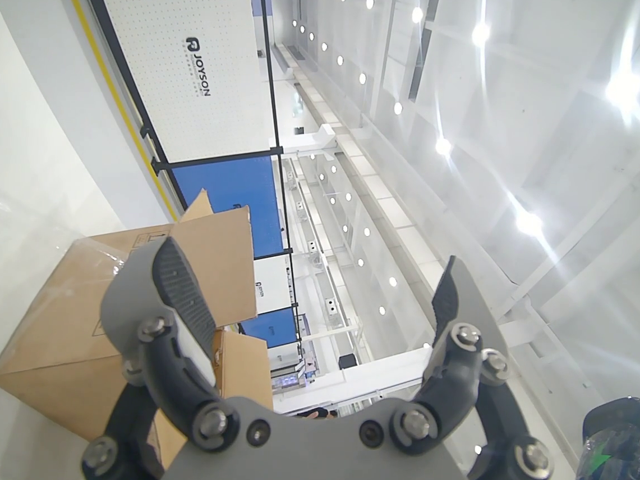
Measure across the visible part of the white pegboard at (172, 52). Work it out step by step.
Physical size ≈ 92.6 cm
Edge pixels: (127, 60), (254, 39)
Apparent size = √((254 − 127)² + (60 − 39)²) = 129 px
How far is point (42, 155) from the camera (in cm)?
36.8
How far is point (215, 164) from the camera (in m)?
2.567
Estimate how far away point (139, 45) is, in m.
1.780
